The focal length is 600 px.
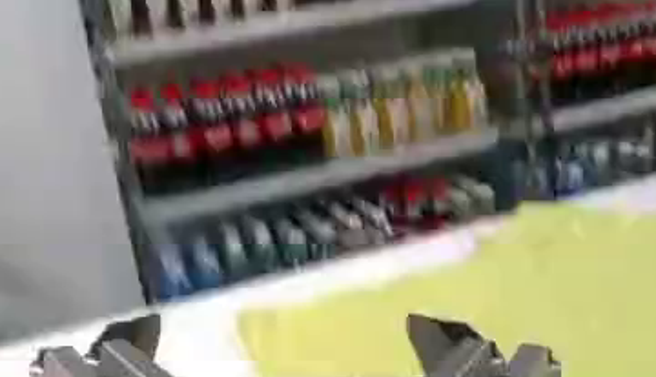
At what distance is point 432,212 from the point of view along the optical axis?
1.531 metres

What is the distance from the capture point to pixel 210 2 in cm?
129.0

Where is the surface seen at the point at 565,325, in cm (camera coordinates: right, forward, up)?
(17.8, 48.4, -10.4)

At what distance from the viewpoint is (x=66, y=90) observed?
1.694 m

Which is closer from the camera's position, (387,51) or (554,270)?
(554,270)

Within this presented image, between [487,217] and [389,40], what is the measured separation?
0.594 meters

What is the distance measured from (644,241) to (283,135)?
2.891 ft

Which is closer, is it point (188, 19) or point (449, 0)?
point (188, 19)

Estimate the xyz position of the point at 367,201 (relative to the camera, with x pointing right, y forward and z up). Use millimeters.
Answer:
(97, 1623, -33)

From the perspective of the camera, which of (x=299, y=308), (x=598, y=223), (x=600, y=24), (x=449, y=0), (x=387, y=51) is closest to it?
(x=299, y=308)

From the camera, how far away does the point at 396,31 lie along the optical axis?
1798 millimetres

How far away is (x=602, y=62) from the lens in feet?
5.401

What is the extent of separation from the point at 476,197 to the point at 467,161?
6.64 inches

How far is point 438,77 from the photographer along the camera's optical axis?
1.496 m

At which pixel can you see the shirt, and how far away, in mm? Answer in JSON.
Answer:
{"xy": [615, 328], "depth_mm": 471}

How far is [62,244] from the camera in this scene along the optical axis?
1781 mm

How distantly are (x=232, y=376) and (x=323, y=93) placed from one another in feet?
3.330

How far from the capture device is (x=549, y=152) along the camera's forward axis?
1.493 metres
